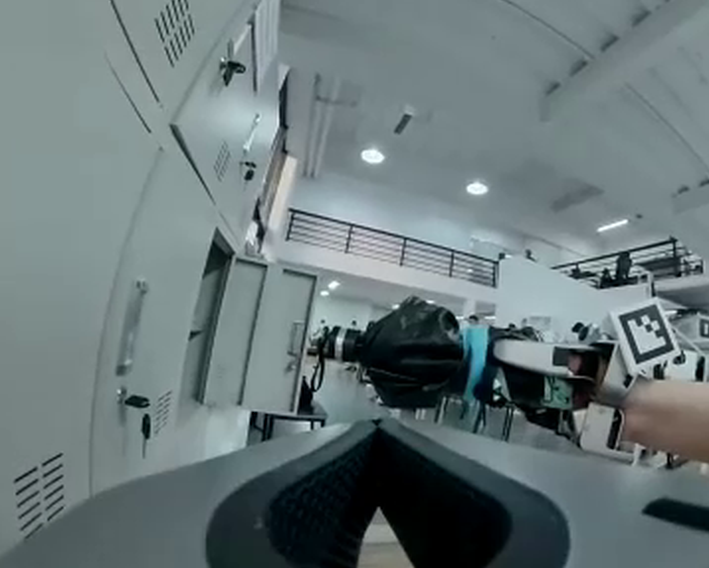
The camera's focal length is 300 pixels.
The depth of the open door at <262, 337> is 82.8 centimeters.
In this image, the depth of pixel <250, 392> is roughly 80.3 centimeters.
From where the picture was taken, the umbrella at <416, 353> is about 32.4 centimeters away.
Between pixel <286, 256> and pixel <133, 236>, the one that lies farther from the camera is pixel <286, 256>.
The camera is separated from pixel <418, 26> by 137.4 centimeters.
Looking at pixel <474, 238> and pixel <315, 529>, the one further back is pixel <474, 238>.
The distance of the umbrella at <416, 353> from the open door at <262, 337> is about 60.8 centimeters.
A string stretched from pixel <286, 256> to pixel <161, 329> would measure 579.6 centimeters.
